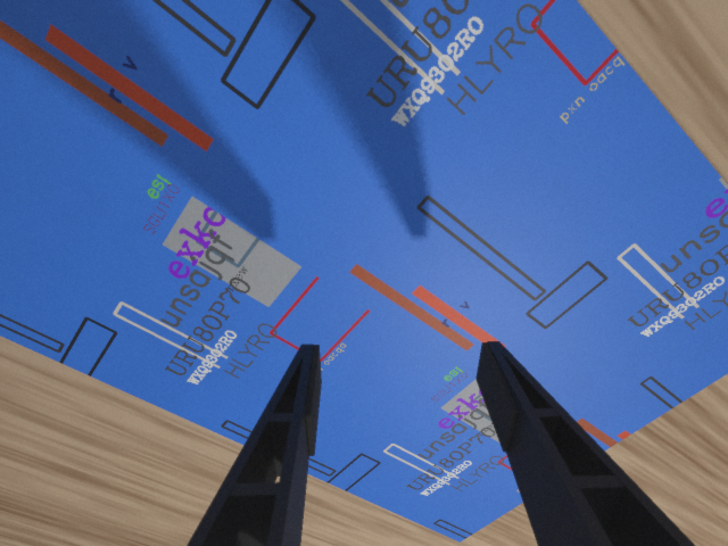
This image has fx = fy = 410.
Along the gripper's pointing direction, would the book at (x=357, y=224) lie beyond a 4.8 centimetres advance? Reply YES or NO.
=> NO
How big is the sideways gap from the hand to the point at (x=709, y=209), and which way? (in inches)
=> Right: 3 inches
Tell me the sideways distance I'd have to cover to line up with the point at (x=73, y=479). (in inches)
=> Left: 6 inches
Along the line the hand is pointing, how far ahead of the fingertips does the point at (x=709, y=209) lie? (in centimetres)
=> Roughly 3 centimetres
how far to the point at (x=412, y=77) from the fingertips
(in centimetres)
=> Roughly 7 centimetres
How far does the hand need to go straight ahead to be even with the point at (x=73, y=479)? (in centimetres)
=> Roughly 5 centimetres
